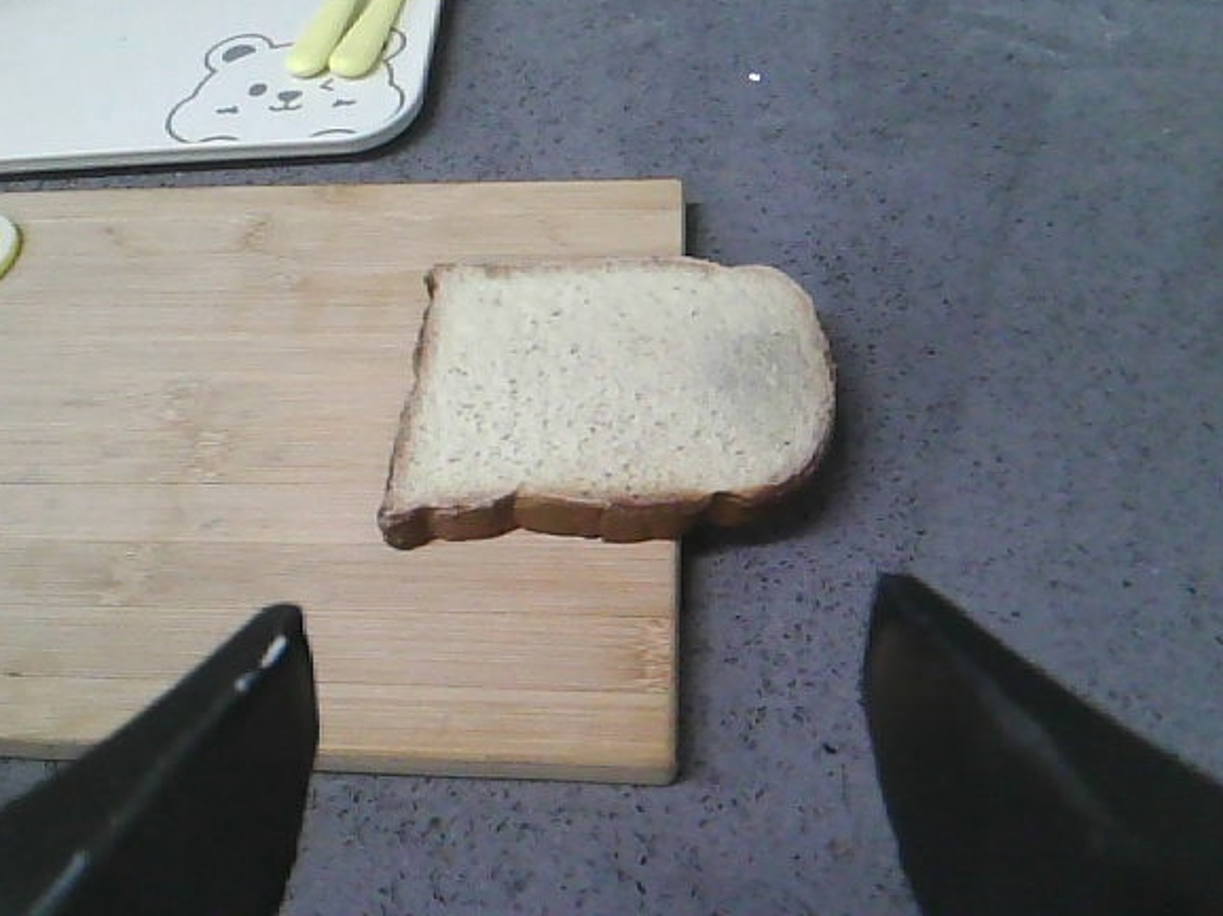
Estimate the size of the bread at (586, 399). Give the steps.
Physical size ~ 13.4 cm
Endpoints: (408, 405), (833, 393)
Size in the image = sqrt((833 - 408)**2 + (405 - 393)**2) = 425 px
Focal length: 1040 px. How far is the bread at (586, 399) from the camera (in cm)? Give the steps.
Depth = focal length * physical size / size in the image = 1040 * 13.4 / 425 = 32.8 cm
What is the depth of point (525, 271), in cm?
37.0
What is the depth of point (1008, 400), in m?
0.355
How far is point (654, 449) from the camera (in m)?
0.315
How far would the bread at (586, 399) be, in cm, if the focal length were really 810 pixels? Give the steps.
Depth = focal length * physical size / size in the image = 810 * 13.4 / 425 = 25.5 cm
